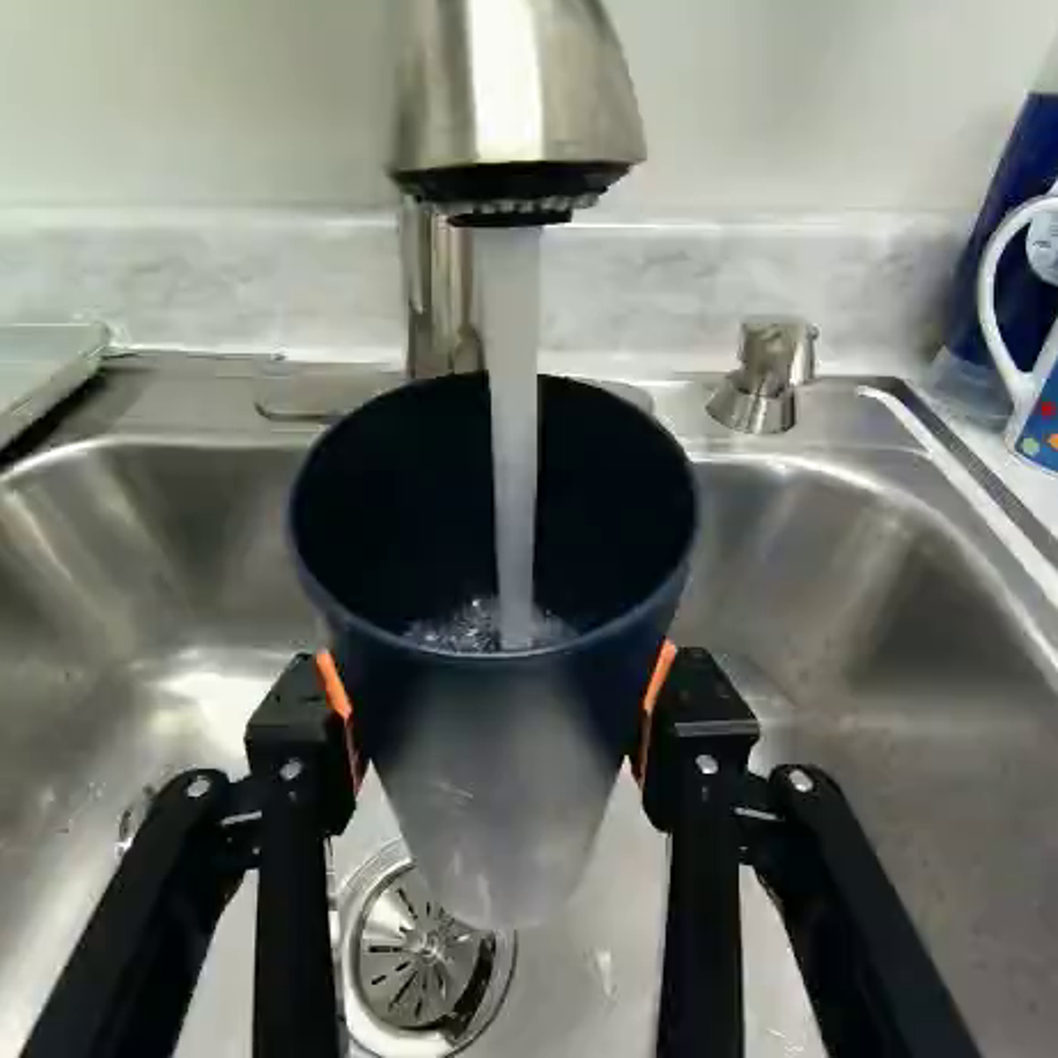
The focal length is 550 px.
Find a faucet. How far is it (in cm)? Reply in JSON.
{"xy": [515, 129], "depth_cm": 9.0}
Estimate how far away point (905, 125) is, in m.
0.336
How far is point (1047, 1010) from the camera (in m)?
0.204
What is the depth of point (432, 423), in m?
0.136
